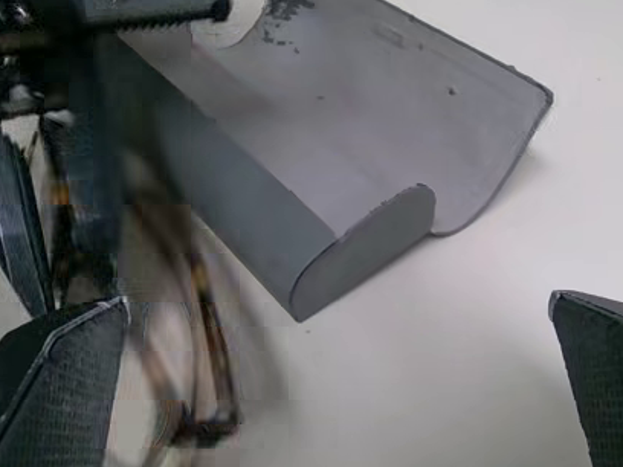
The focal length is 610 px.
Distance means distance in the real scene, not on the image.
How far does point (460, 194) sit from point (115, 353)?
160 millimetres

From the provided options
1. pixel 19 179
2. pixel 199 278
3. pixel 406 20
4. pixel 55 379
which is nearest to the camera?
pixel 55 379

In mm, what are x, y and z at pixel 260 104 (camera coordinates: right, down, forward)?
(-22, -54, 258)

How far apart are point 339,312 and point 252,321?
1.07 inches

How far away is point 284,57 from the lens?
28.4 cm

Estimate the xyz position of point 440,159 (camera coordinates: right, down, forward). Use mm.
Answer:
(49, -28, 237)

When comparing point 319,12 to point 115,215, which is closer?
point 115,215

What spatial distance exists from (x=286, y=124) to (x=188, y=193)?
6.3cm

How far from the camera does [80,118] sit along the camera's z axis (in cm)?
15.1

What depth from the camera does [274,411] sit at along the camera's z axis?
0.525ft

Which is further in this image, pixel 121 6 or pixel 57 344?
pixel 121 6

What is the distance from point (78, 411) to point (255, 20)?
26.7 centimetres

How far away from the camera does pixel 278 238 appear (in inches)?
6.76

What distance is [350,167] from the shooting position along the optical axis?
0.233 m

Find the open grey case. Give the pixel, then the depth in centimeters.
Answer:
[380, 112], 25.7 centimeters

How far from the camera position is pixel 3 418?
0.060 meters

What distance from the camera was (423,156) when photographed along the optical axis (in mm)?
238

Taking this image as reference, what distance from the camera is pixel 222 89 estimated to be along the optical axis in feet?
0.868
